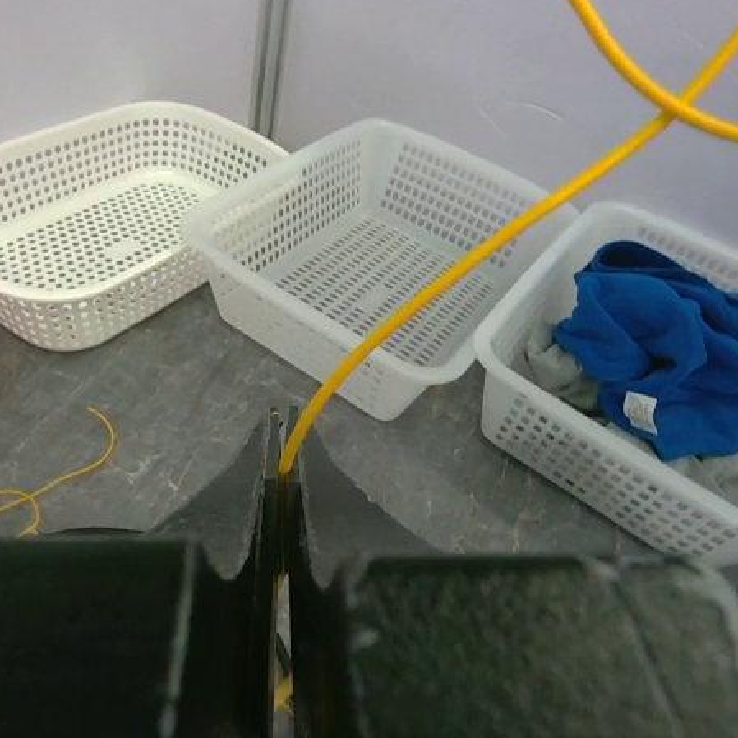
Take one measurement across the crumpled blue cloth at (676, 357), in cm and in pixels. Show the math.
Real size ≈ 13.2 cm
Edge pixels: (641, 436), (709, 285)
Apparent size = √((709 − 641)² + (436 − 285)²) = 166 px
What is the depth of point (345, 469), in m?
0.51
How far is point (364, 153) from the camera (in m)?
0.73
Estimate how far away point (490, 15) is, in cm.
67.0
